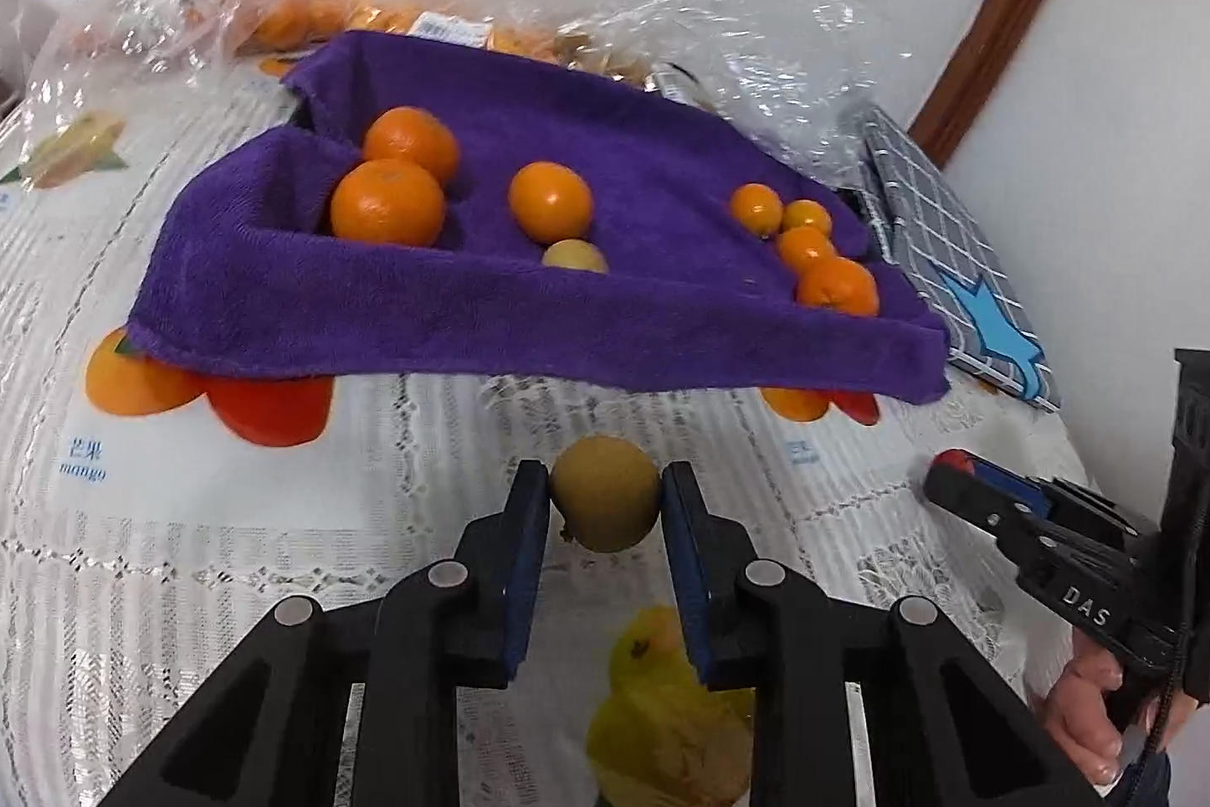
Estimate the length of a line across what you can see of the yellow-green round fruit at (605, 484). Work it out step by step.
Physical size: about 2.7 cm
Opposite edges: (605, 436), (605, 552)
Size in pixels = 552 - 436 = 116 px
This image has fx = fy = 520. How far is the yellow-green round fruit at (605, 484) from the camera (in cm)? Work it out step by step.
Distance from the camera = focal length * physical size / size in pixels = 520 * 2.7 / 116 = 12.1 cm
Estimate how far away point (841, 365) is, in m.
0.222
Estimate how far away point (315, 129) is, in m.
0.175
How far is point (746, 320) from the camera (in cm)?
18.1
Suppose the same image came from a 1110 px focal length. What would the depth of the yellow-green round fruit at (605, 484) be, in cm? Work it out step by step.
Distance from the camera = focal length * physical size / size in pixels = 1110 * 2.7 / 116 = 25.8 cm
